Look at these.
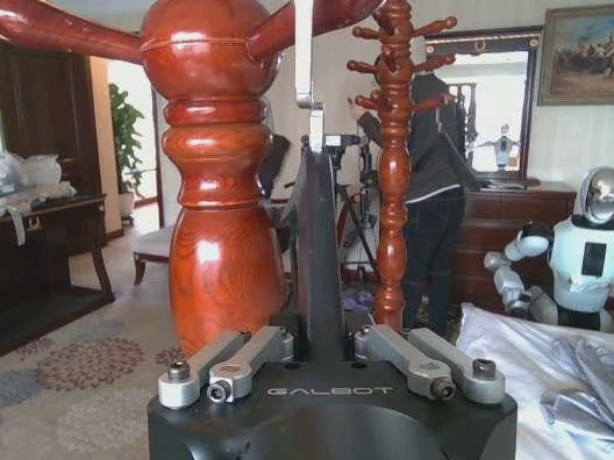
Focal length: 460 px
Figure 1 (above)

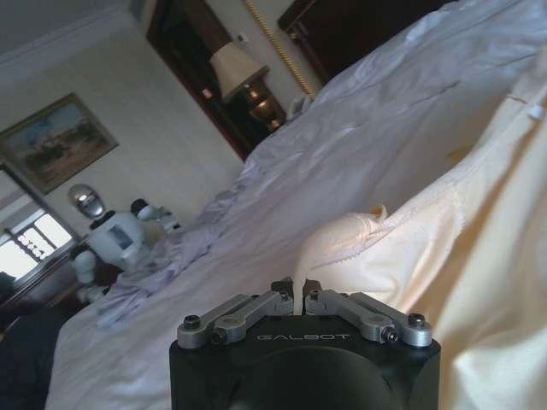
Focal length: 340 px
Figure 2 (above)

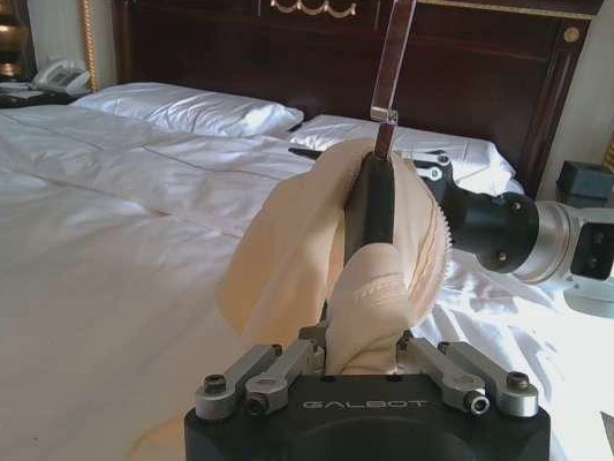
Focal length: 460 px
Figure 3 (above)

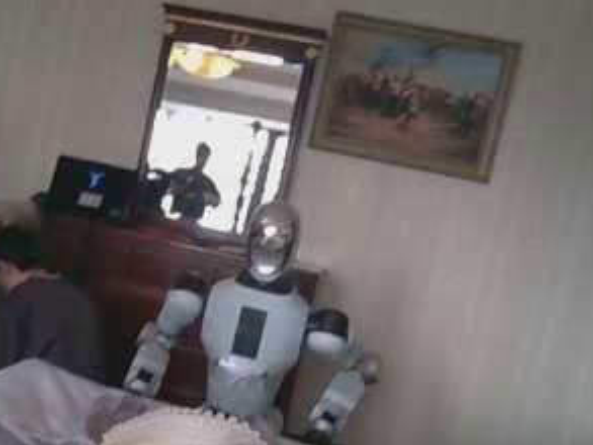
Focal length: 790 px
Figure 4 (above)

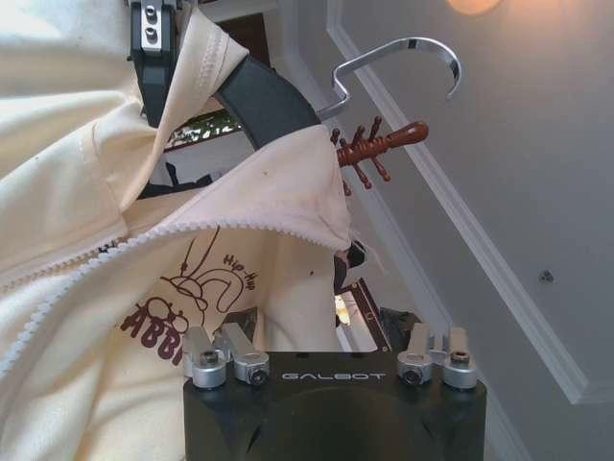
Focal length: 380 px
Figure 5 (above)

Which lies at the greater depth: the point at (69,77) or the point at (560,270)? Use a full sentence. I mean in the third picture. Measured from the camera, the farther of the point at (69,77) and the point at (560,270) is the point at (69,77).
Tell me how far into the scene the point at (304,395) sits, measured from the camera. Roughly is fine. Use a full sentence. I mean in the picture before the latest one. The estimated depth of the point at (304,395) from the camera is 3.5 metres.
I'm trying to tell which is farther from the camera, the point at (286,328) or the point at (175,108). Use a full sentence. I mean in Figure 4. Of the point at (286,328) and the point at (175,108), the camera is farther from the point at (175,108).
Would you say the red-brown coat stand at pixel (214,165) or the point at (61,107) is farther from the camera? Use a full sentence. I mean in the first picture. Of the red-brown coat stand at pixel (214,165) and the point at (61,107), the more remote from the camera is the point at (61,107).
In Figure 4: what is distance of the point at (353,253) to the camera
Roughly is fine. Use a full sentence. The camera depth at the point at (353,253) is 3.6 metres.
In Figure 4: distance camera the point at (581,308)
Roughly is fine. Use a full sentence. From where the picture was taken, the point at (581,308) is about 3.5 metres away.
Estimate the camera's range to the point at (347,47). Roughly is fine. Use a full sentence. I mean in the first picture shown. The distance between the lens and the point at (347,47) is 3.4 metres.
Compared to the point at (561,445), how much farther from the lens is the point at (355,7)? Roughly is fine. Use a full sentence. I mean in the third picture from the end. The depth gap between the point at (561,445) and the farther point at (355,7) is 1.2 metres.
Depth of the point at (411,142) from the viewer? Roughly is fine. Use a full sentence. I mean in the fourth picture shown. The z-distance from the camera to the point at (411,142) is 3.6 metres.
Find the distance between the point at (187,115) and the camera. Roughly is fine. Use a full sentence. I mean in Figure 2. The camera sees the point at (187,115) at a depth of 3.7 metres.
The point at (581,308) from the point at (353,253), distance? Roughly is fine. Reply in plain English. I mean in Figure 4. Straight-line distance, the point at (581,308) to the point at (353,253): 1.0 metres.
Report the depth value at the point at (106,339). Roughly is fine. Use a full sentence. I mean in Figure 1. The z-distance from the camera to the point at (106,339) is 2.8 metres.
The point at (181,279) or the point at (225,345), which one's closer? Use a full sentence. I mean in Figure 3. From the camera's viewpoint, the closer of the point at (225,345) and the point at (181,279) is the point at (225,345).
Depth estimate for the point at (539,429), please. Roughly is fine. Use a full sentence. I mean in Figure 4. From where the picture was taken, the point at (539,429) is about 3.6 metres away.
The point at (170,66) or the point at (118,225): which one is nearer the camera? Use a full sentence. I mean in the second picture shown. The nearer to the camera, of the point at (170,66) and the point at (118,225), is the point at (118,225).
